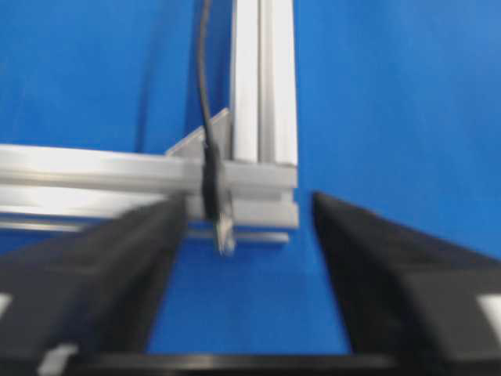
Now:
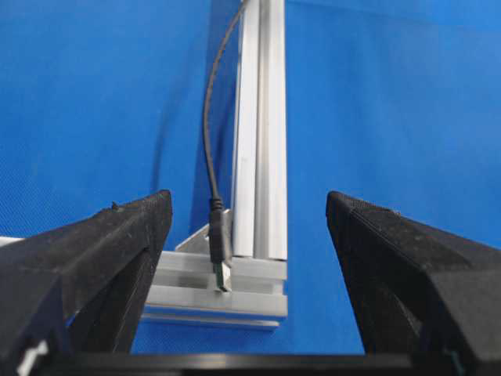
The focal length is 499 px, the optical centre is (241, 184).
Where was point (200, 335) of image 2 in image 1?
[199, 253]
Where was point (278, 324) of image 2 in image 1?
[288, 237]
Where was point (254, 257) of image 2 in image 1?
[259, 160]
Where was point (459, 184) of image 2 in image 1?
[492, 80]
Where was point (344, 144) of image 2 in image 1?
[360, 37]
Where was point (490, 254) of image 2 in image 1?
on the gripper
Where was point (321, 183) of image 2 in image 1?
[334, 82]
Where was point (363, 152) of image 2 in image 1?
[382, 45]
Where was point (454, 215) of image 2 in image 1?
[487, 114]
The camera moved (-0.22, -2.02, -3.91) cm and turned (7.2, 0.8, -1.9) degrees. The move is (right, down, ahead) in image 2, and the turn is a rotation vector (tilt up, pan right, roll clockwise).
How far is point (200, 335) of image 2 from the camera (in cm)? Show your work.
In image 1: (199, 253)
Lens distortion: small
Without the rotation = (199, 253) rotated by (-7.2, -0.8, 1.9) degrees = (187, 317)
Shift in y = 317 - 335 = -18 px
Pixels from centre = 317 - 184 = 133 px
Depth = (focal length · move down - pixels from centre · move ahead) / shift = (499 · (-2.02) - 133 · (-3.91)) / (-18) = (-1007.98 - (-520.03)) / (-18) = -487.95 / (-18) = 27.1 cm
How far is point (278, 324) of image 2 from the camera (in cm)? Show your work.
In image 1: (288, 237)
Lens distortion: small
Without the rotation = (288, 237) rotated by (-7.2, -0.8, 1.9) degrees = (279, 303)
Shift in y = 303 - 324 = -21 px
Pixels from centre = 303 - 184 = 119 px
Depth = (focal length · move down - pixels from centre · move ahead) / shift = (499 · (-2.02) - 119 · (-3.91)) / (-21) = (-1007.98 - (-465.29)) / (-21) = -542.69 / (-21) = 25.8 cm
